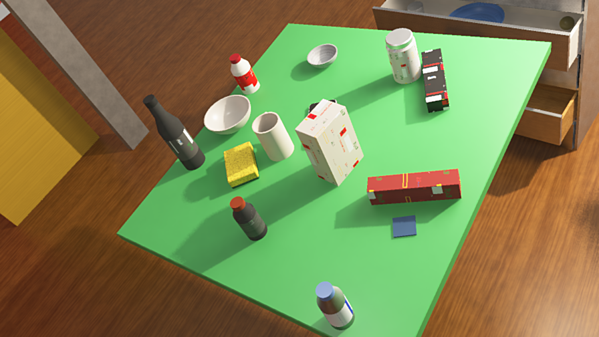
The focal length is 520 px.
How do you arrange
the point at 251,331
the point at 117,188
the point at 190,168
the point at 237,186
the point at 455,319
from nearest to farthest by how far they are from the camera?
the point at 237,186 → the point at 190,168 → the point at 455,319 → the point at 251,331 → the point at 117,188

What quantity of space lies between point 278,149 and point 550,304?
98.3 centimetres

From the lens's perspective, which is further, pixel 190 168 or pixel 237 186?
pixel 190 168

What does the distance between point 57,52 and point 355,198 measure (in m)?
1.82

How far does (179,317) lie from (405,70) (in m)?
1.31

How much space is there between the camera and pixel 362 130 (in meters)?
1.23

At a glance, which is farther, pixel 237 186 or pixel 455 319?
pixel 455 319

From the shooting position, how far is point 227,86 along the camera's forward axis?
286.7 cm

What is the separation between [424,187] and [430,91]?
0.933 ft

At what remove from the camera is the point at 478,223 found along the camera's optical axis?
180.8 cm

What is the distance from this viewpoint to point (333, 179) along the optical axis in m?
1.14

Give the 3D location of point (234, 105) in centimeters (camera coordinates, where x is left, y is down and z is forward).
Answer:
(18.1, -17.4, 143.3)

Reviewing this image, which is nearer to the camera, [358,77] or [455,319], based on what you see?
[358,77]

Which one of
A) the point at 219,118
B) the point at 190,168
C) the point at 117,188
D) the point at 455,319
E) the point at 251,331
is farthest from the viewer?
the point at 117,188

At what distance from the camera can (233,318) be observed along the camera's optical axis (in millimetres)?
1897

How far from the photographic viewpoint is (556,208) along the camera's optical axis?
68.79 inches

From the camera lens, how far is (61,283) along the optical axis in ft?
7.60

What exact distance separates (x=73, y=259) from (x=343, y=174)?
174.0 centimetres

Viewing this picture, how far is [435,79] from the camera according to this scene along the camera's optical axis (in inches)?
47.58

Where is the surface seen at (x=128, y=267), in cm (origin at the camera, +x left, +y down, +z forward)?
(74.3, 42.9, 224.2)

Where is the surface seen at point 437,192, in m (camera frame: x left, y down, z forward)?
(-0.272, 0.048, 1.016)

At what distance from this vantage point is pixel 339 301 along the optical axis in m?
0.87

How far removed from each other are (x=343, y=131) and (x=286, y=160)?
0.21 m
